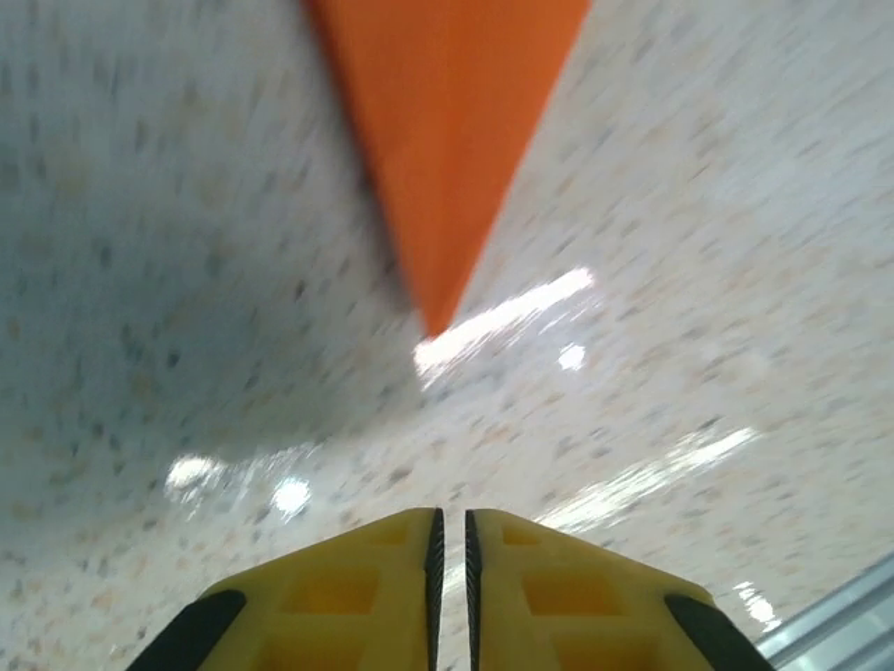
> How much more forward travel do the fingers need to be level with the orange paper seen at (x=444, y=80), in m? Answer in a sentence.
Moving straight along its axis, the tool tip reaches the level of the orange paper seen at (x=444, y=80) after 0.041 meters.
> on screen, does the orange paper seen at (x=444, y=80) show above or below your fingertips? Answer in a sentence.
In the image, the orange paper seen at (x=444, y=80) is above the fingertips.
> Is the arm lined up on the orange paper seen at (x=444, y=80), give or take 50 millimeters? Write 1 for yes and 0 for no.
0
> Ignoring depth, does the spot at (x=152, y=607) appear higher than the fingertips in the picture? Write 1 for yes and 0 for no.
0.
